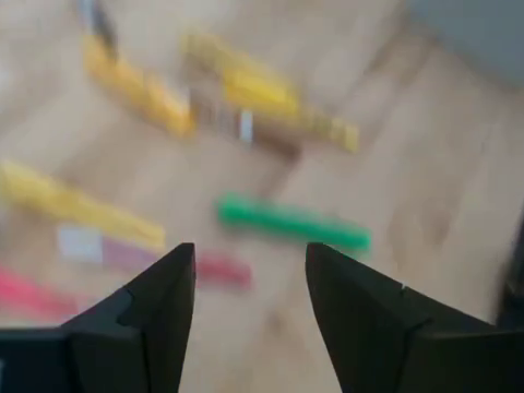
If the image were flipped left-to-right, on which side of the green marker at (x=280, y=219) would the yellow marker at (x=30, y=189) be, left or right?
right
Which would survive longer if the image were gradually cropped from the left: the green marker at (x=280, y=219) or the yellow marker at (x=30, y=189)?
the green marker
